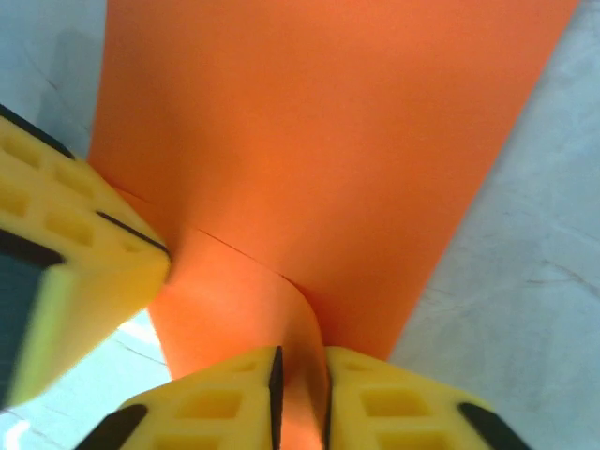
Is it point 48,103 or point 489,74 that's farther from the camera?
Point 48,103
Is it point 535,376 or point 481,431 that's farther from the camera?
Point 535,376
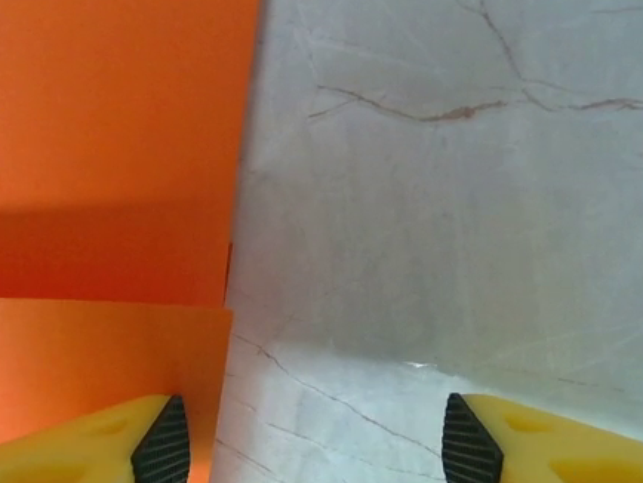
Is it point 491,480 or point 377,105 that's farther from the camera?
Point 377,105
